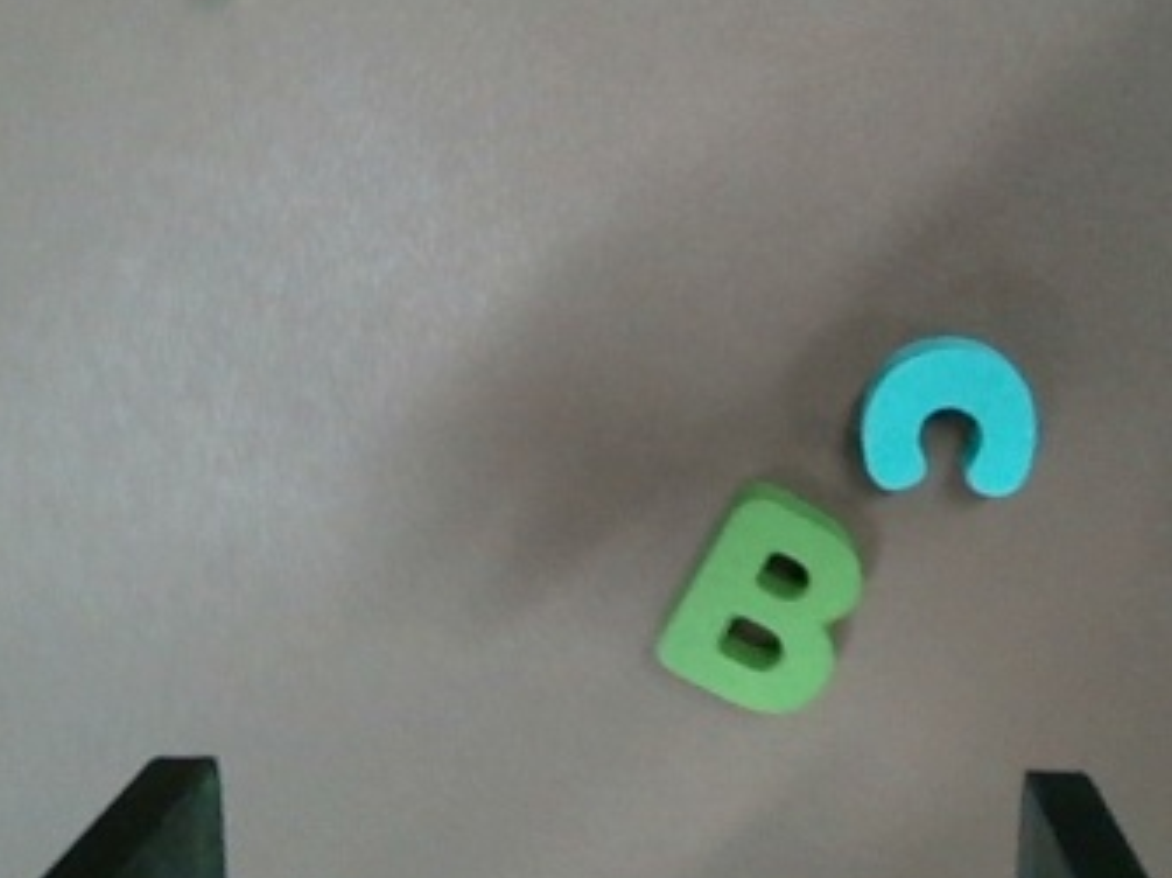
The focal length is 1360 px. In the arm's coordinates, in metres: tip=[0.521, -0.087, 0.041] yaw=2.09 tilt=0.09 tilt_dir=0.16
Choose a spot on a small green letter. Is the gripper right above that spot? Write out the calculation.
Small green letter: pixel (771, 589)
Where the gripper would land: (650, 673)
Error right in the image ≈ 0.019 m
Error up in the image ≈ 0.016 m
Image right, in the arm's axes = (cos(yaw), sin(yaw)) = (cos(2.09), sin(2.09)) = (-0.496, 0.868)
Image up, in the arm's axes = (-sin(yaw), cos(yaw)) = (-0.868, -0.496)
Move = error right · image right + error up · image up = 0.019 · (-0.496, 0.868) + 0.016 · (-0.868, -0.496) = (-0.023, 0.009) m
New position = tip + move = (0.521, -0.087) + (-0.023, 0.009) = (0.498, -0.078) m
Length of the move = √((-0.023)² + 0.009²) = 0.025 m
Lined up (within 0.02 m)? 0.025 ≥ 0.02, so no
